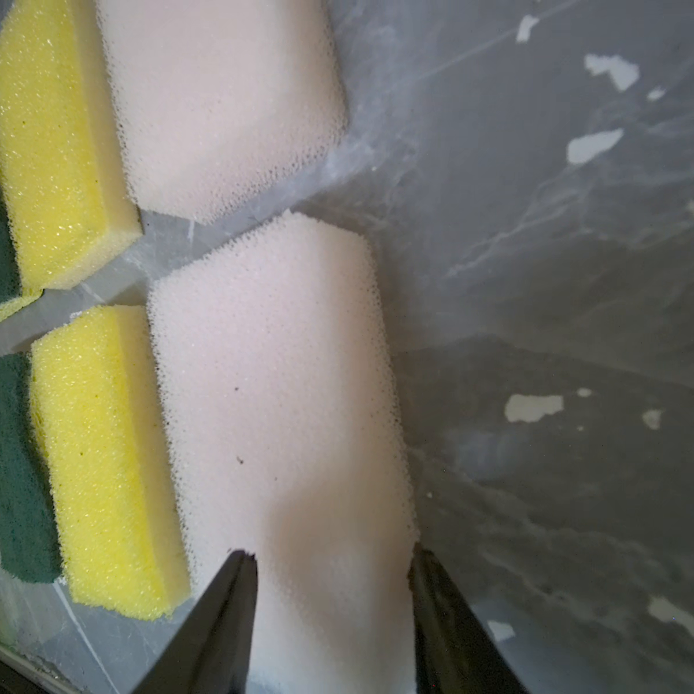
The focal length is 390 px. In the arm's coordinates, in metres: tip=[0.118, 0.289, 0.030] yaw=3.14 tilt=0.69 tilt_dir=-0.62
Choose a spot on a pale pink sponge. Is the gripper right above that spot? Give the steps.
Pale pink sponge: at (224, 73)
Going straight down, the gripper lands at: (373, 524)
Gap right in the image ≈ -0.034 m
Gap up in the image ≈ 0.119 m
Image right, in the arm's axes = (cos(yaw), sin(yaw)) = (cos(3.14), sin(3.14)) = (-1.000, 0.002)
Image up, in the arm's axes = (-sin(yaw), cos(yaw)) = (-0.002, -1.000)
Move = gap right · image right + gap up · image up = -0.034 · (-1.000, 0.002) + 0.119 · (-0.002, -1.000) = (0.034, -0.119) m
Target = tip + move = (0.118, 0.289) + (0.034, -0.119) = (0.152, 0.170) m
Length of the move = √(0.034² + (-0.119)²) = 0.124 m
Lined up (within 0.02 m)? 0.124 ≥ 0.02, so no
